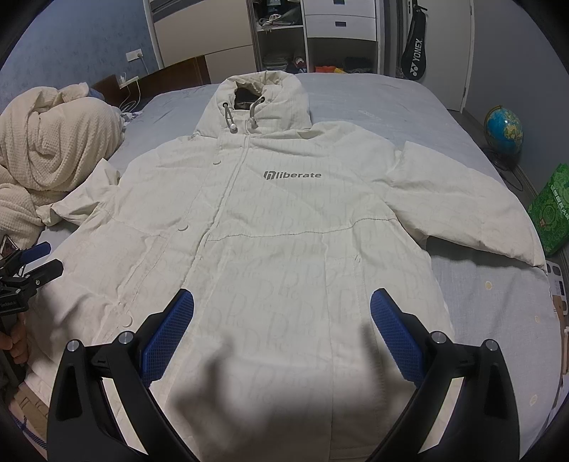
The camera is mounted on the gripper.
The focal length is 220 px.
what is distance of point (359, 247) to the camera
Give it in mm. Format: JSON
Answer: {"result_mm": 210}
Distance of the cream hooded jacket at (270, 220) from the lens? Give it in mm. Format: JSON
Answer: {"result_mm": 260}
What is the distance between the camera and point (397, 320)? Give it in mm. Format: JSON
Answer: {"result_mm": 80}
